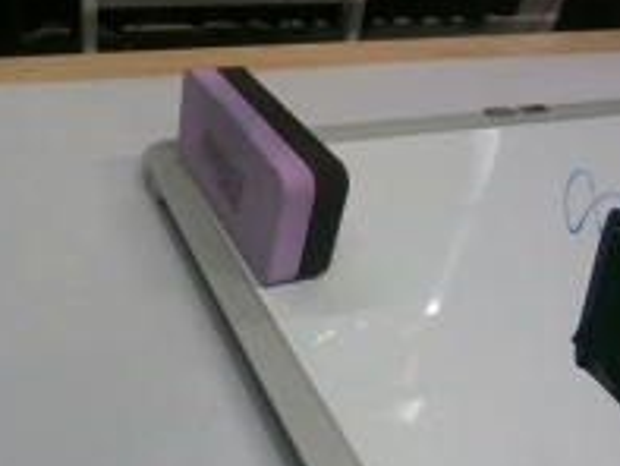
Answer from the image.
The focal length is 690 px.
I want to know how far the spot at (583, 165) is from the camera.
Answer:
40.3 centimeters
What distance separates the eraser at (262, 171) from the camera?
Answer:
25.5 centimeters
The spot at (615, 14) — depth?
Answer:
146.1 centimeters
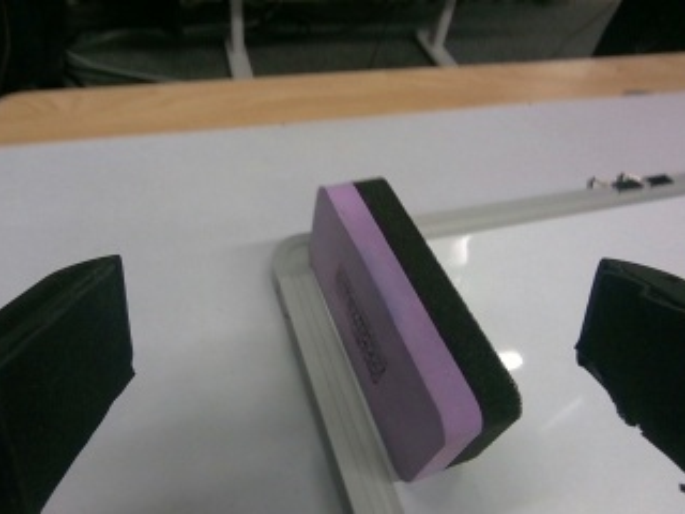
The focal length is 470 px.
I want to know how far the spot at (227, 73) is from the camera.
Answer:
152.3 centimeters
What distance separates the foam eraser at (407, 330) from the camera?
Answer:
14.6 centimeters
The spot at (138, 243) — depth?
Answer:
23.1 centimeters
